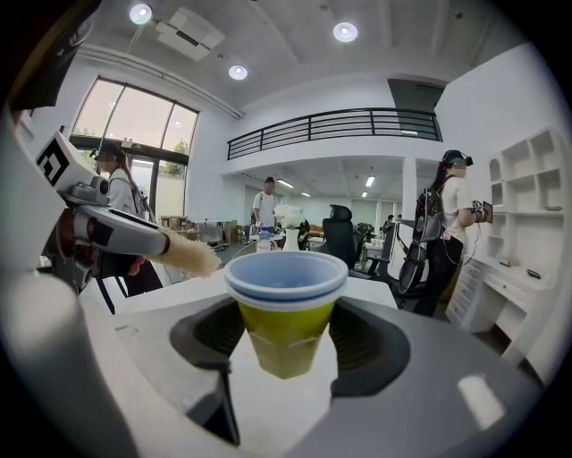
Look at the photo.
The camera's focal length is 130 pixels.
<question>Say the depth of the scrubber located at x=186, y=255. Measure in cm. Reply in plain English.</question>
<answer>Somewhere near 13 centimetres.</answer>
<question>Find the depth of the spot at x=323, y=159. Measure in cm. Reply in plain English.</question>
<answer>Maybe 278 centimetres.</answer>
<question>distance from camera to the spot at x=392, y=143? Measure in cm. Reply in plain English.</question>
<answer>201 centimetres from the camera.</answer>
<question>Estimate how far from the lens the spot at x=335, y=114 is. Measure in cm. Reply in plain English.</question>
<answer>The depth is 259 centimetres.</answer>
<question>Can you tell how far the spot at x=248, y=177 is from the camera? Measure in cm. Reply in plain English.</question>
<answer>The spot at x=248, y=177 sits about 519 centimetres away.</answer>
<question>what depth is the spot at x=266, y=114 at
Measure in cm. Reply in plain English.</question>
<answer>About 344 centimetres.</answer>
